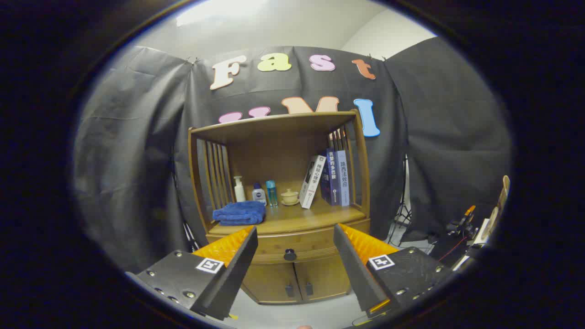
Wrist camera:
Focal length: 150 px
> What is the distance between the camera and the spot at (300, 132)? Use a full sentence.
In this image, the depth of the spot at (300, 132) is roughly 662 mm.
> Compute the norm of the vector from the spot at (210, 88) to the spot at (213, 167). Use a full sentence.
distance from the spot at (210, 88) to the spot at (213, 167) is roughly 743 mm
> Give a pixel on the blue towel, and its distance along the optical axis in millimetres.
(239, 213), 471 mm
